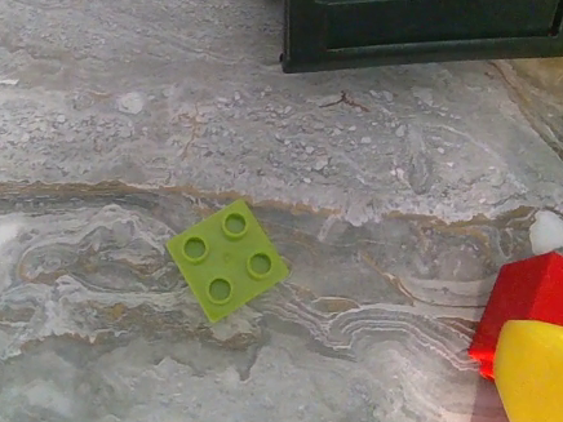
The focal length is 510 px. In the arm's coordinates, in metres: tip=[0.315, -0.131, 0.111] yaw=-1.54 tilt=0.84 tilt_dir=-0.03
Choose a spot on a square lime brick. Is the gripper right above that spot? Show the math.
Square lime brick: at (227, 260)
Where the gripper would land: (221, 361)
Gap right in the image: about 0.001 m
Gap up in the image: about 0.033 m
Image right, in the arm's axes = (cos(yaw), sin(yaw)) = (cos(-1.54), sin(-1.54)) = (0.031, -1.000)
Image up, in the arm's axes = (-sin(yaw), cos(yaw)) = (1.000, 0.031)
Move = gap right * image right + gap up * image up = 0.001 * (0.031, -1.000) + 0.033 * (1.000, 0.031) = (0.033, 0.000) m
New position = tip + move = (0.315, -0.131) + (0.033, 0.000) = (0.348, -0.131) m
Length of the move = sqrt(0.033^2 + 0.000^2) = 0.033 m
Lined up (within 0.02 m)? 0.033 >= 0.02, so no
